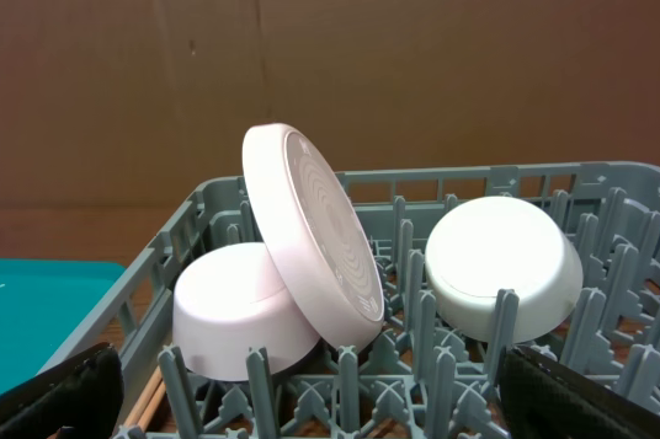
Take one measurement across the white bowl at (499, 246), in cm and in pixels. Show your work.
True size ≈ 11.3 cm
Edge pixels: (477, 199), (529, 340)
Size in pixels = √((529 − 477)² + (340 − 199)²) = 150 px
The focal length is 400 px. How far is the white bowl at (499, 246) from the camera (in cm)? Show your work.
Distance from the camera = focal length × true size / size in pixels = 400 × 11.3 / 150 = 30.1 cm
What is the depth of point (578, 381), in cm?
7.2
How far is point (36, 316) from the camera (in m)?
0.415
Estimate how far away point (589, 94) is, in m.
0.529
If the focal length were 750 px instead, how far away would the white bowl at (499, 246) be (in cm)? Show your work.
Distance from the camera = focal length × true size / size in pixels = 750 × 11.3 / 150 = 56.5 cm
